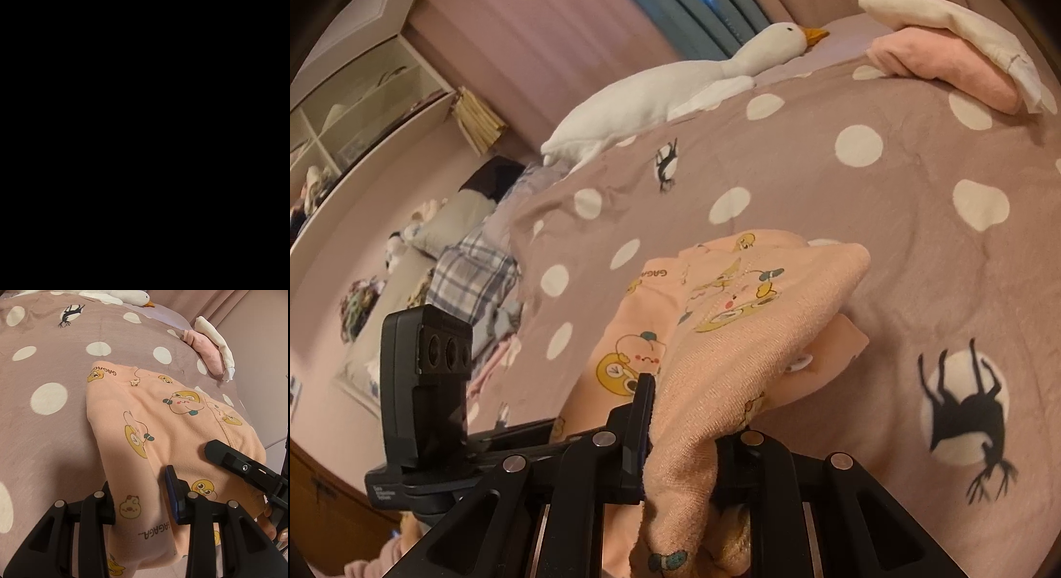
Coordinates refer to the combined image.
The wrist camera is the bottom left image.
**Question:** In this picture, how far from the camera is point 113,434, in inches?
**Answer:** 3.7 inches

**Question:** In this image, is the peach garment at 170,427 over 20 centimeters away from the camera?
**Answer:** no

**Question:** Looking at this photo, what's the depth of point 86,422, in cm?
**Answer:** 18.5 centimeters

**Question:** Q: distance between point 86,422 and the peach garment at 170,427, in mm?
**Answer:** 124 millimeters

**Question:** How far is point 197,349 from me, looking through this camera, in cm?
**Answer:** 41.9 centimeters

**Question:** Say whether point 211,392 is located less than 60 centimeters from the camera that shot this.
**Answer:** yes

